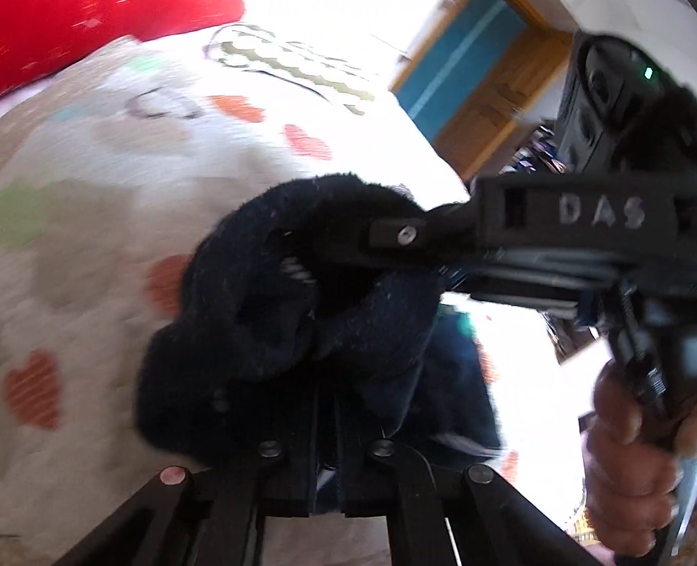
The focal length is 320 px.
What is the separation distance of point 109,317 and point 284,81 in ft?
2.117

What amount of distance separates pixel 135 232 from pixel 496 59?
3.604 m

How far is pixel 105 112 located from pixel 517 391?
58.9 cm

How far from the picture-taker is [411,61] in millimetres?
2247

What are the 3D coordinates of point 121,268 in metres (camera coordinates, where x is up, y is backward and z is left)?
(0.012, -0.165, 0.147)

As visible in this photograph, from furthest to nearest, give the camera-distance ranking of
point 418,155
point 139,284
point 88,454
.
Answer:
1. point 418,155
2. point 139,284
3. point 88,454

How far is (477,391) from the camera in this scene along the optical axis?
9.74 inches

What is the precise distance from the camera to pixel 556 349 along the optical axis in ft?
4.396

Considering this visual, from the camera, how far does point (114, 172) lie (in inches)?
8.01

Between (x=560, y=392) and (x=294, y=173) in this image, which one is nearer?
(x=294, y=173)

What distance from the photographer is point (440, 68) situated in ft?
8.204

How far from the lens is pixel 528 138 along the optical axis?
1908 mm

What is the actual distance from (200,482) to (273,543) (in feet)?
0.381

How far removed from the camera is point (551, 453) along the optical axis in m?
0.300

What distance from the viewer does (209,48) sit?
477mm

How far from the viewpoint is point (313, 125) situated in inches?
18.37

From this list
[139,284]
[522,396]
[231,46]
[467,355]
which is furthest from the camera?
[231,46]

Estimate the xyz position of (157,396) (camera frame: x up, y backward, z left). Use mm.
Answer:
(-44, -101, 75)

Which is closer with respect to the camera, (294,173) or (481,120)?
(294,173)

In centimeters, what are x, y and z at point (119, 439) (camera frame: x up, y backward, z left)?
(-7.7, -11.1, 11.3)

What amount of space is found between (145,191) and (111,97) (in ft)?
0.734

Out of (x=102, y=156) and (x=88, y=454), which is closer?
(x=88, y=454)

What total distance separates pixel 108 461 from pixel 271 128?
42.0cm
